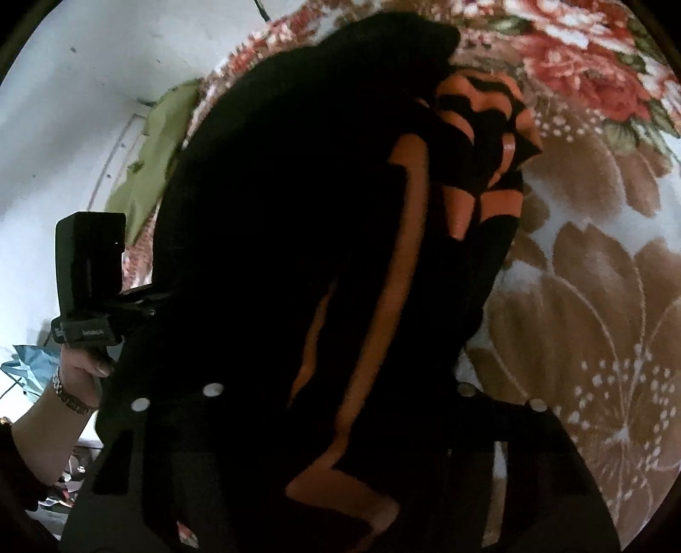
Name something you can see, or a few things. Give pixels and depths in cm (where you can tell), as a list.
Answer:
- blanket (596, 297)
- green cloth (157, 157): 54.4 cm
- white wall (63, 106)
- garment (277, 191)

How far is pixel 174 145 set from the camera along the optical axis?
1.859 ft

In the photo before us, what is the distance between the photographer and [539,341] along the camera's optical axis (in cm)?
9.9

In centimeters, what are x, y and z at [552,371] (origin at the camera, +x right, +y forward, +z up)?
(10.4, 9.0, -4.7)

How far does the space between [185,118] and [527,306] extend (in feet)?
2.870

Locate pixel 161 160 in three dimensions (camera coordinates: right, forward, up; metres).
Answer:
(-0.500, 0.552, 0.320)

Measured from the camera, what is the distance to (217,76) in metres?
0.526

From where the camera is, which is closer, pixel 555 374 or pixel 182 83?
pixel 555 374

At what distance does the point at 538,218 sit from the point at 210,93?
31.17 inches

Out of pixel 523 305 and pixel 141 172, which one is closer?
pixel 523 305

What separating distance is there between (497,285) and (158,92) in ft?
4.042

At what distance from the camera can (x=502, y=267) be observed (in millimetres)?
120

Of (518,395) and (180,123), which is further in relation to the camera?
(180,123)

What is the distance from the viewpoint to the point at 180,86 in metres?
0.578

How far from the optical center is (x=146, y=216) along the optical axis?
60.8 centimetres

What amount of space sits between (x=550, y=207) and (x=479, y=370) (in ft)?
0.326

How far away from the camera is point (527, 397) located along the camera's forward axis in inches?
3.68

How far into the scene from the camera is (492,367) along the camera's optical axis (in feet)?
0.359
